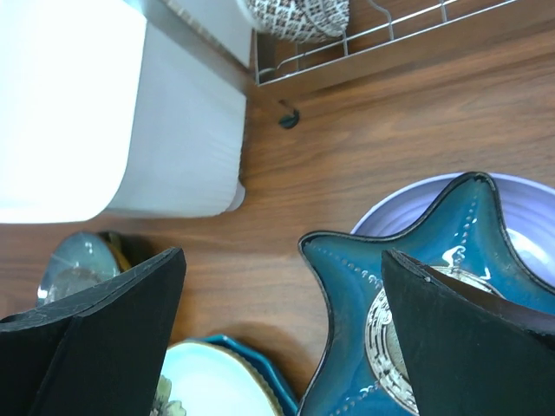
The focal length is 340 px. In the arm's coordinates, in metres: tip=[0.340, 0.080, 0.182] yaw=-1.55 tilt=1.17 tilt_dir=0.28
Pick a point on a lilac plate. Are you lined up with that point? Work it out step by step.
Lilac plate: at (520, 204)
Where the gripper would land, going straight down: (371, 269)
Error right in the picture ≈ 0.102 m
Error up in the picture ≈ 0.042 m
Picture right, in the arm's axes = (cos(yaw), sin(yaw)) = (cos(-1.55), sin(-1.55)) = (0.021, -1.000)
Picture up, in the arm's axes = (-sin(yaw), cos(yaw)) = (1.000, 0.021)
Move = error right × picture right + error up × picture up = 0.102 × (0.021, -1.000) + 0.042 × (1.000, 0.021) = (0.044, -0.101) m
New position = tip + move = (0.340, 0.080) + (0.044, -0.101) = (0.384, -0.021) m
Length of the move = √(0.044² + (-0.101)²) = 0.110 m
Lined up (within 0.02 m)? 0.110 ≥ 0.02, so no
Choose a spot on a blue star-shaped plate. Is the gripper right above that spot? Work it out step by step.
Blue star-shaped plate: at (364, 295)
Where the gripper would land, going straight down: (371, 269)
Error right in the picture ≈ -0.008 m
Error up in the picture ≈ -0.019 m
Picture right, in the arm's axes = (cos(yaw), sin(yaw)) = (cos(-1.55), sin(-1.55)) = (0.021, -1.000)
Picture up, in the arm's axes = (-sin(yaw), cos(yaw)) = (1.000, 0.021)
Move = error right × picture right + error up × picture up = -0.008 × (0.021, -1.000) + (-0.019) × (1.000, 0.021) = (-0.019, 0.008) m
New position = tip + move = (0.340, 0.080) + (-0.019, 0.008) = (0.321, 0.088) m
Length of the move = √((-0.019)² + 0.008²) = 0.021 m
Lined up (within 0.02 m)? 0.021 ≥ 0.02, so no
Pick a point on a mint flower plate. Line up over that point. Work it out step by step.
Mint flower plate: at (217, 381)
Where the gripper would land, going straight down: (371, 269)
Error right in the picture ≈ -0.154 m
Error up in the picture ≈ -0.101 m
Picture right, in the arm's axes = (cos(yaw), sin(yaw)) = (cos(-1.55), sin(-1.55)) = (0.021, -1.000)
Picture up, in the arm's axes = (-sin(yaw), cos(yaw)) = (1.000, 0.021)
Move = error right × picture right + error up × picture up = -0.154 × (0.021, -1.000) + (-0.101) × (1.000, 0.021) = (-0.104, 0.152) m
New position = tip + move = (0.340, 0.080) + (-0.104, 0.152) = (0.236, 0.232) m
Length of the move = √((-0.104)² + 0.152²) = 0.184 m
Lined up already (within 0.02 m)? 0.184 ≥ 0.02, so no
